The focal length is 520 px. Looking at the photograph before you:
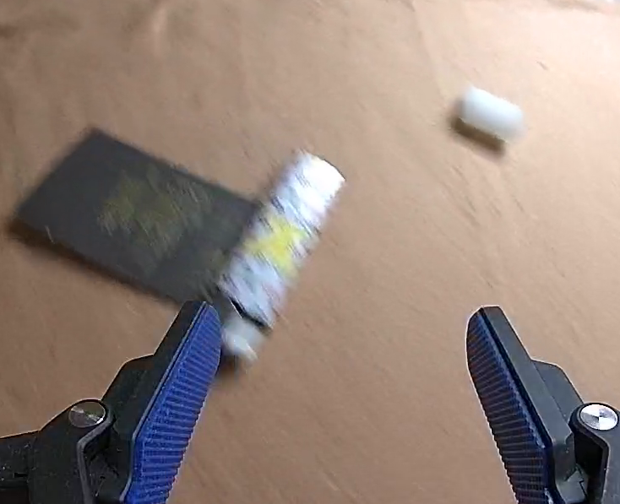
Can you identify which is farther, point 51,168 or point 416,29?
point 416,29

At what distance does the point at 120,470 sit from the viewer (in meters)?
0.073

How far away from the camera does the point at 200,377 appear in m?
0.109

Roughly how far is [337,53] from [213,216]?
0.103 m

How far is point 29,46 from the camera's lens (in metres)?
0.205

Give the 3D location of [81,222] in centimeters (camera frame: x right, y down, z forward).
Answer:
(-8.5, -0.9, 18.1)

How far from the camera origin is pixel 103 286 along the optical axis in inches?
7.02

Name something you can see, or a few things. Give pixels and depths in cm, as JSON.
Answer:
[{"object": "patterned white stick", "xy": [284, 250], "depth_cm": 18.6}, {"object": "small white cap", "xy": [488, 112], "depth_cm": 22.8}, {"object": "black card", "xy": [132, 216], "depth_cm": 18.7}]

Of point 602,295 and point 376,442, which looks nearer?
point 376,442

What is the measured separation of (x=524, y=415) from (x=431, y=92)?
19.0cm

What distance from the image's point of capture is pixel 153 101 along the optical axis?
20.8 cm

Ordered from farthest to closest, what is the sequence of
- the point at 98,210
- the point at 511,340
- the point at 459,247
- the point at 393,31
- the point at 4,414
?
the point at 393,31 → the point at 459,247 → the point at 98,210 → the point at 4,414 → the point at 511,340

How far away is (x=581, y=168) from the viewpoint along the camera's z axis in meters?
0.241

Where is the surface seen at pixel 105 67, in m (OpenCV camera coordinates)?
(-0.093, -0.079, 0.209)

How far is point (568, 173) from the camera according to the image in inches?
9.33

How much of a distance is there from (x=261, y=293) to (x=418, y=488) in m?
0.091

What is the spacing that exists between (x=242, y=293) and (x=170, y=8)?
5.77 inches

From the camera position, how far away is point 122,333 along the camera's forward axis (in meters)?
0.174
